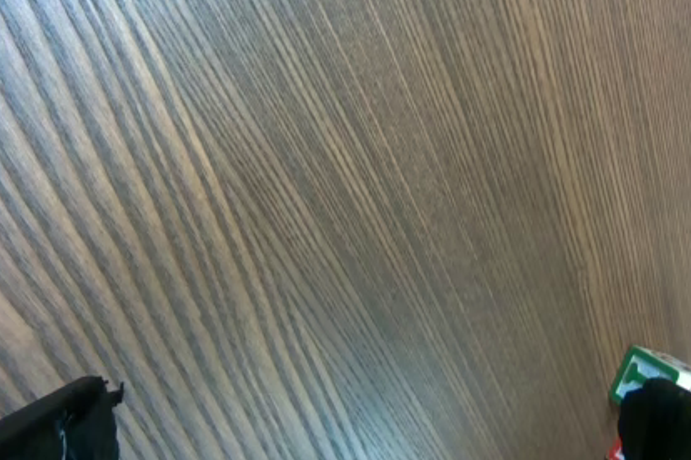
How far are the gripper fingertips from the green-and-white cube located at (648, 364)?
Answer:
22.1 cm.
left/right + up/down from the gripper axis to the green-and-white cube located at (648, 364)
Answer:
Right: 13.3 cm / down: 11.2 cm.
